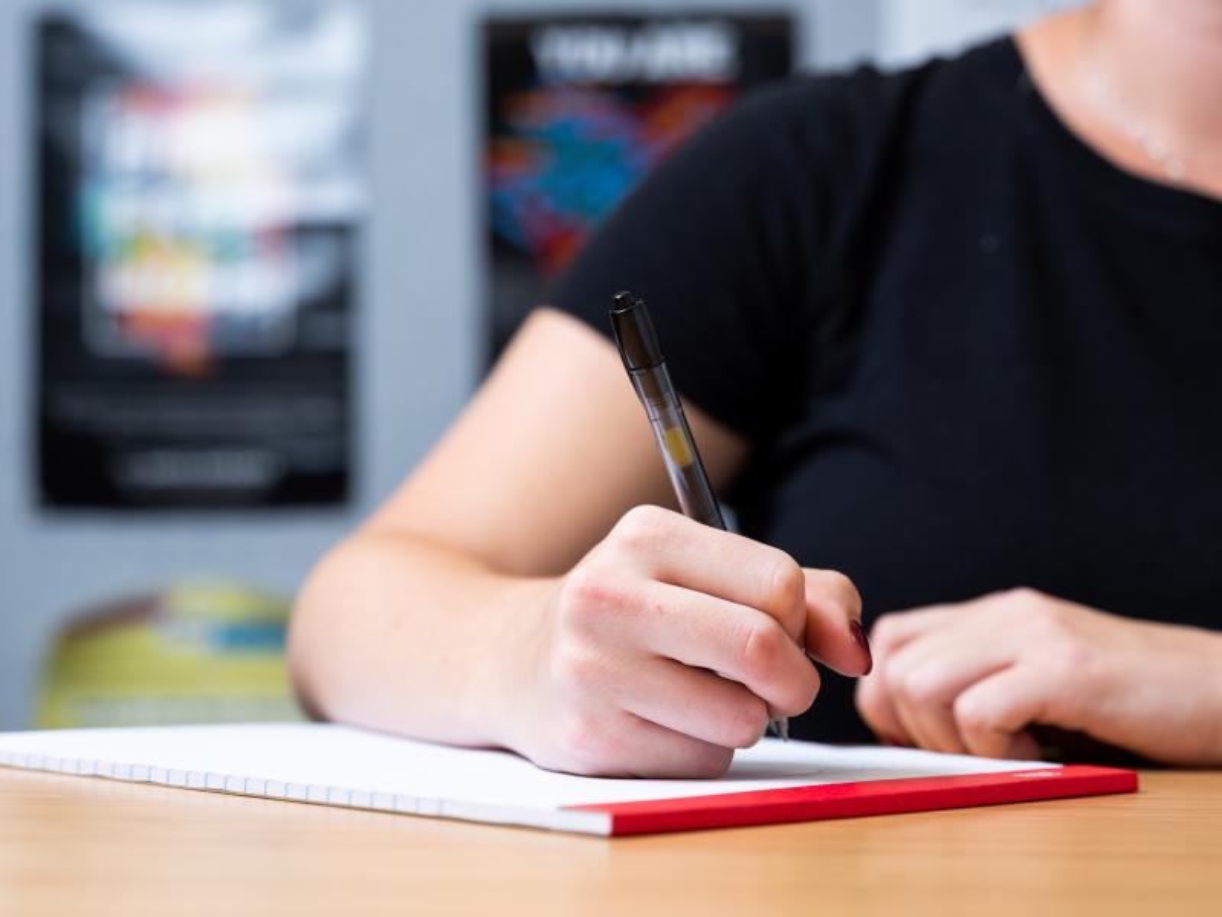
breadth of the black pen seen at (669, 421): 1.0 cm
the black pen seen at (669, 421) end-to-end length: 14.7 cm
